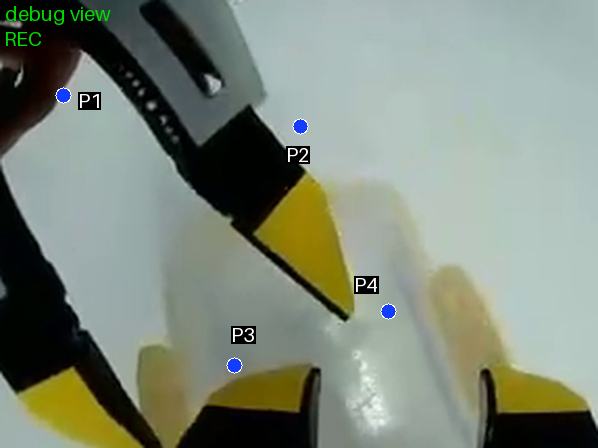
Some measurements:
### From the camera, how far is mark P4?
That's 0.232 meters.

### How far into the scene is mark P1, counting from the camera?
0.400 meters or so.

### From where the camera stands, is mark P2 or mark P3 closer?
Mark P3 is closer.

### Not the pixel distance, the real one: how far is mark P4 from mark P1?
Estimated: 0.383 meters.

